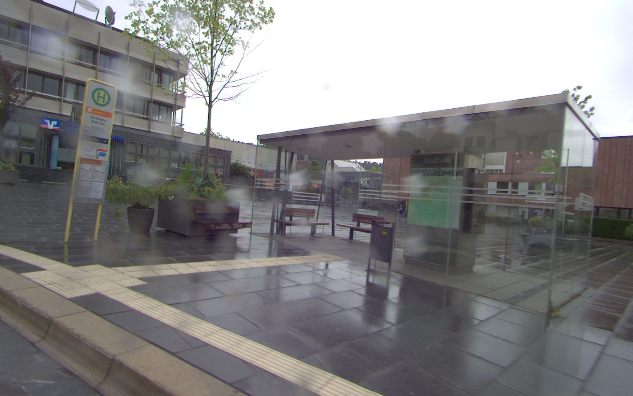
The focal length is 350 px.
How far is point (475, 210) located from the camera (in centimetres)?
699

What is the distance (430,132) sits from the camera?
21.8ft

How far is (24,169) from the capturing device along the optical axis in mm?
22754

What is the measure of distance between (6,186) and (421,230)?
2153cm

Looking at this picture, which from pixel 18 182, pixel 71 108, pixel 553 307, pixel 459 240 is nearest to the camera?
pixel 553 307

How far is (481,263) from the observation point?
29.3ft

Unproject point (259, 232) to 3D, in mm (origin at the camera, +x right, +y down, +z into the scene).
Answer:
(-1671, 962, 10105)

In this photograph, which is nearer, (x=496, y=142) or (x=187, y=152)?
(x=496, y=142)

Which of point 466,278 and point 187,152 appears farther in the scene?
point 187,152

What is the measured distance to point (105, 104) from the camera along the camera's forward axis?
266 inches

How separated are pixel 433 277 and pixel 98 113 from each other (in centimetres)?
708

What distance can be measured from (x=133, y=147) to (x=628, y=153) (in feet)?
153

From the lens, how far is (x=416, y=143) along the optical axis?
24.1 feet

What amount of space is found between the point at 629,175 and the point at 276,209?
38566 millimetres

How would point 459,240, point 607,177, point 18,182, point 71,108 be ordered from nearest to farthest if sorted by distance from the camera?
point 459,240, point 18,182, point 71,108, point 607,177

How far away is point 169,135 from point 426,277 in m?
37.2

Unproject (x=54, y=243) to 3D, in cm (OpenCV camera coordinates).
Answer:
(-490, 82, 647)

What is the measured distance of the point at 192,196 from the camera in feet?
28.1

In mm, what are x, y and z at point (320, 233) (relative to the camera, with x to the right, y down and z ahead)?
(137, 1217, 12248)

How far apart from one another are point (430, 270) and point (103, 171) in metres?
6.89

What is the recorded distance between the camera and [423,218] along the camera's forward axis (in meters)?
7.45

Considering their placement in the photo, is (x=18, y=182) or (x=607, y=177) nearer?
(x=18, y=182)

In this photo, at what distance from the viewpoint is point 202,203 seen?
8429 mm
